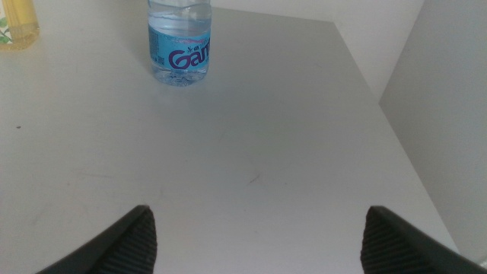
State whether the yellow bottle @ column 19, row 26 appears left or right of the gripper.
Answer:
Left.
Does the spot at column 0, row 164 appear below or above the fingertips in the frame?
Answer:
Above.
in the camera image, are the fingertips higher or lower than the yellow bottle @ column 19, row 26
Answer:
Lower.
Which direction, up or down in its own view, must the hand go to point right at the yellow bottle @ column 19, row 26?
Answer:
Up.
